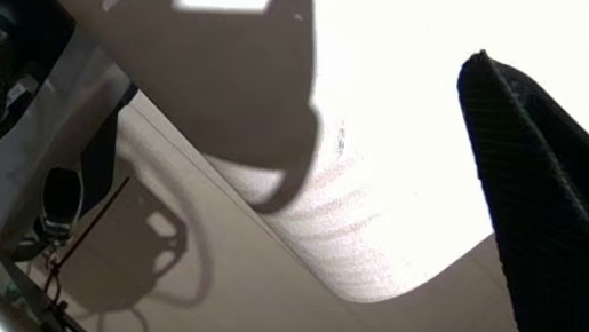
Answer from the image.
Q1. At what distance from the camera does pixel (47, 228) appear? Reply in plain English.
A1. Somewhere near 50.1 centimeters.

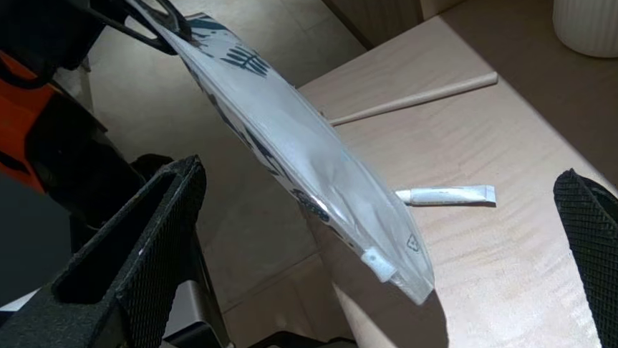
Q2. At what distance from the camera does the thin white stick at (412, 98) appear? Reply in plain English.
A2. Somewhere near 41.7 centimeters.

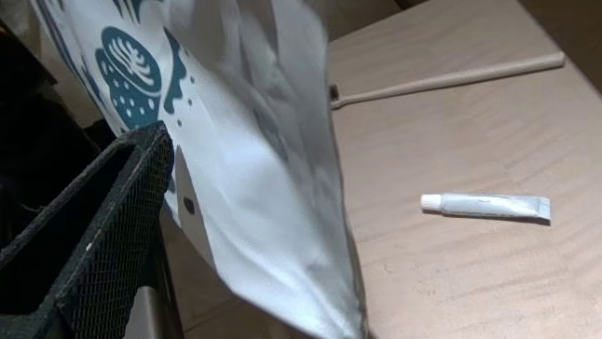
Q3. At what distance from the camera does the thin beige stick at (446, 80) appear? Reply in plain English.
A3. Somewhere near 41.9 centimeters.

